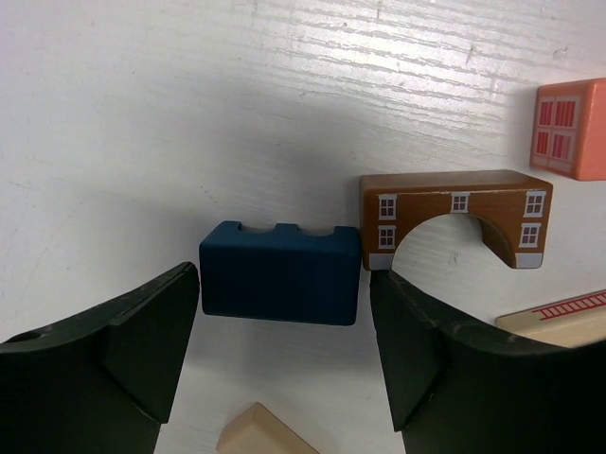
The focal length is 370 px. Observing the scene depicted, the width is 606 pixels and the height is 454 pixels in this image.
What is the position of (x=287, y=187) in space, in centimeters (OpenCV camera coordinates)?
(-0.4, -1.8, 15.5)

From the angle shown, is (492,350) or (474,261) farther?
(474,261)

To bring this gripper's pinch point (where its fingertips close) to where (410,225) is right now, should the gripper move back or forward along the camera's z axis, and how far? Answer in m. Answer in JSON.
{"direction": "back", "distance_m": 0.024}

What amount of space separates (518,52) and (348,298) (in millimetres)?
106

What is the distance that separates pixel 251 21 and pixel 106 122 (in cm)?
7.3

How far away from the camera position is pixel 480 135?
14.1 centimetres

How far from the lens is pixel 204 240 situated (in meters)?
0.14

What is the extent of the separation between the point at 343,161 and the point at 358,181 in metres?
0.01

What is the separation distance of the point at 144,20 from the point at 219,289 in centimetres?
10.7

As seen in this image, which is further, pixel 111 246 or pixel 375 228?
pixel 111 246

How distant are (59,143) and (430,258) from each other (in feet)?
0.55

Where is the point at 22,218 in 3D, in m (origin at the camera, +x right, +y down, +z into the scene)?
(-0.129, -0.006, 0.174)

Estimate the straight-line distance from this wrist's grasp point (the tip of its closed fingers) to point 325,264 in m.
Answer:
0.02

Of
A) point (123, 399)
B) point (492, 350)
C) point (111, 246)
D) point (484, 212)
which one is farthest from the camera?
point (111, 246)

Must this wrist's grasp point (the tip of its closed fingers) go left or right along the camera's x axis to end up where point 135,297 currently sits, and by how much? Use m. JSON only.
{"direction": "left", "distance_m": 0.039}

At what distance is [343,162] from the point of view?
0.490 feet

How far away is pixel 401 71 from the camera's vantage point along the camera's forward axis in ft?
0.45

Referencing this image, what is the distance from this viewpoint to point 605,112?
10.8 centimetres

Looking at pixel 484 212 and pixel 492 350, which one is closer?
pixel 492 350

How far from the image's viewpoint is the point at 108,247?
173 millimetres

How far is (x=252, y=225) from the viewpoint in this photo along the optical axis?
0.531ft

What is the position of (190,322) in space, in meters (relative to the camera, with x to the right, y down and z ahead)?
(-0.039, 0.034, 0.139)

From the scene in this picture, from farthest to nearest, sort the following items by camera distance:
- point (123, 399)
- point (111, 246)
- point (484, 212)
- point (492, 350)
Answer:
point (111, 246)
point (484, 212)
point (123, 399)
point (492, 350)

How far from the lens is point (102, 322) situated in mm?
86

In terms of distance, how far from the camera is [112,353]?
3.22 inches

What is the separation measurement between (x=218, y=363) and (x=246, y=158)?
0.10m

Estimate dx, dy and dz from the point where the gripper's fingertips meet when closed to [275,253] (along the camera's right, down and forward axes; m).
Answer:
(-0.002, -0.009, -0.017)
